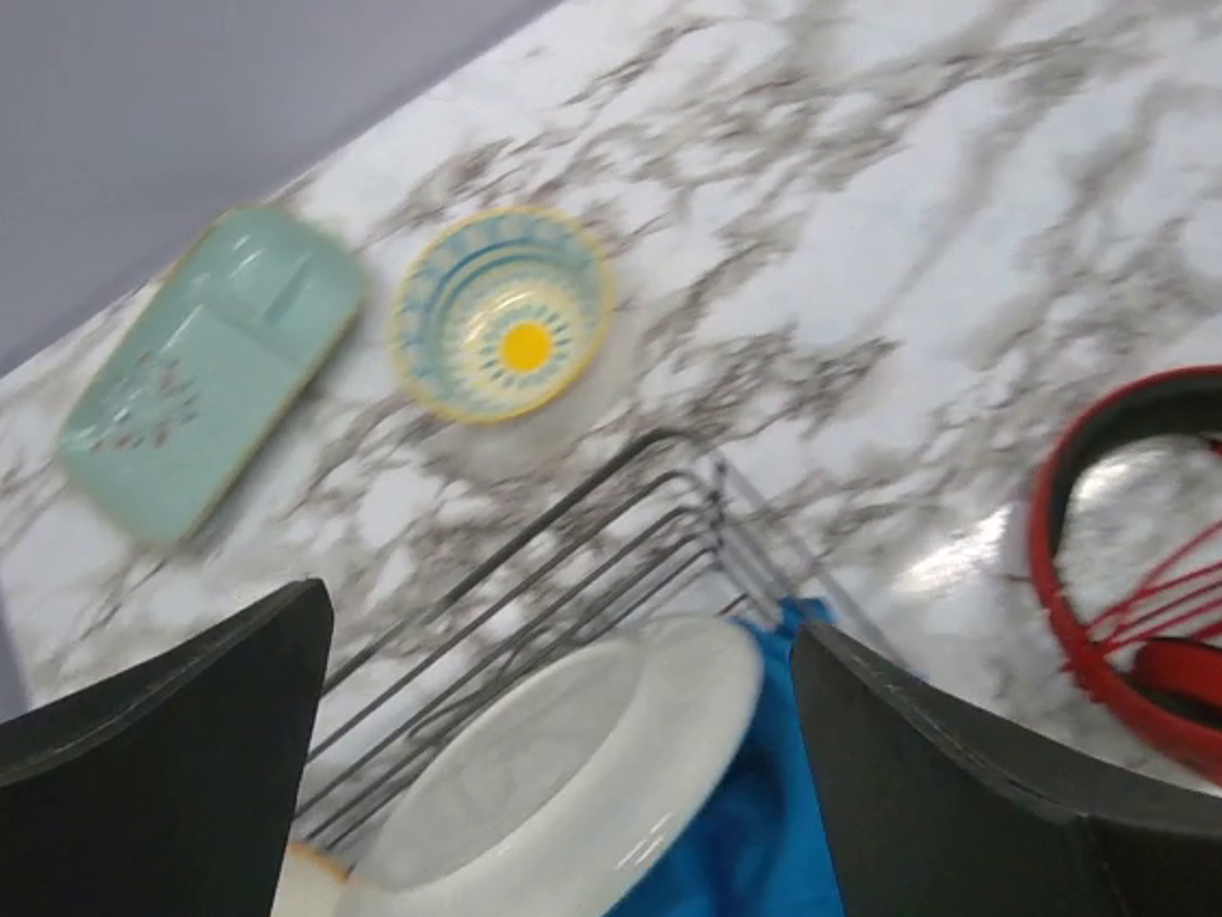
Would the headphones get closer to the centre if the camera's view shifted left? Answer: No
If the image is split into two equal columns numbered 0 and 1 from the right, which holds the headphones, column 1 or column 0? Answer: Column 0
